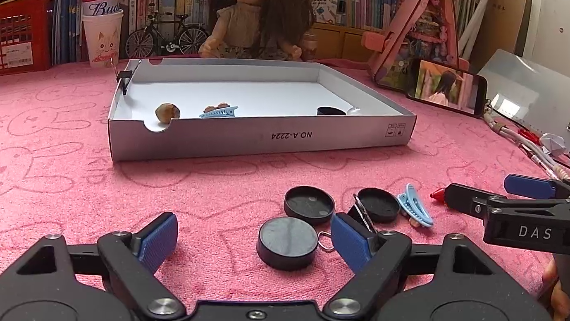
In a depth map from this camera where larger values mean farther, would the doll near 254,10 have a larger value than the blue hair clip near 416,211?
yes
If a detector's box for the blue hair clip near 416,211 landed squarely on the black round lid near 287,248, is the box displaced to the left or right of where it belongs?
left
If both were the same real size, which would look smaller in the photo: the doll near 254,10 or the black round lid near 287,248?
the doll
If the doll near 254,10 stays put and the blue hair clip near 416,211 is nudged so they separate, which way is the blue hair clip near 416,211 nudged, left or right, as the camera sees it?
right
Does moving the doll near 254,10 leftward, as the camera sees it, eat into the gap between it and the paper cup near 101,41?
yes
